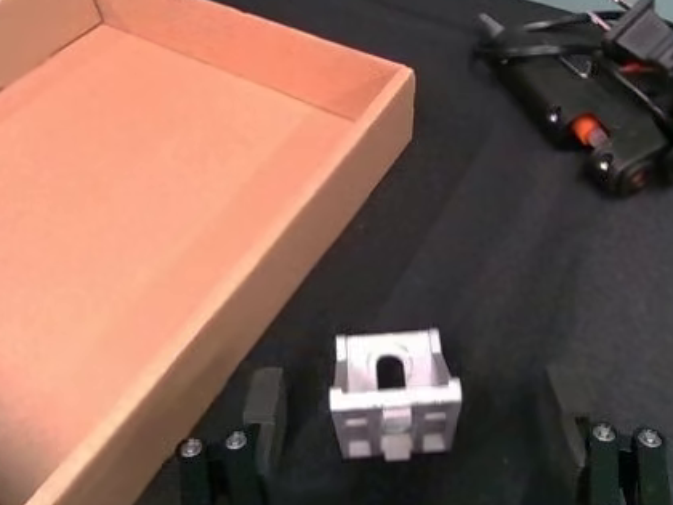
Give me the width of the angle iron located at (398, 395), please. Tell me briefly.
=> The span of the angle iron located at (398, 395) from edge to edge is 3.6 cm.
